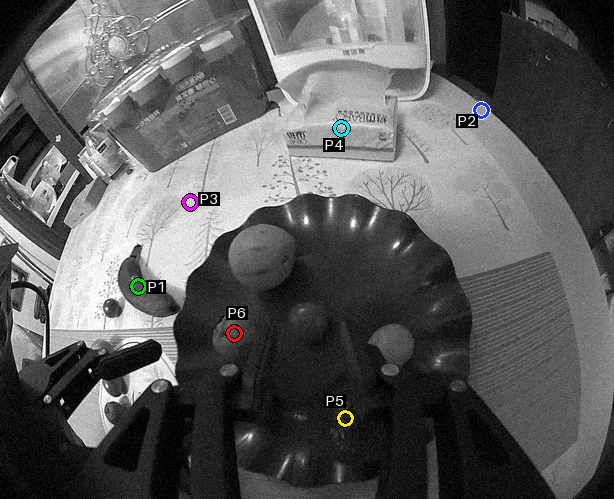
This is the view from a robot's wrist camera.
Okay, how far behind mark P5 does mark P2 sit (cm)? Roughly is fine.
16 centimeters

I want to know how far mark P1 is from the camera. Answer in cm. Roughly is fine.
21 centimeters

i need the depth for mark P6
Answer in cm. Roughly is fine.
16 centimeters

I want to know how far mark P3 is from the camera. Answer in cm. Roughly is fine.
29 centimeters

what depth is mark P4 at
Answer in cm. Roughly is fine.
22 centimeters

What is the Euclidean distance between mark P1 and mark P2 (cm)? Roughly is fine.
58 centimeters

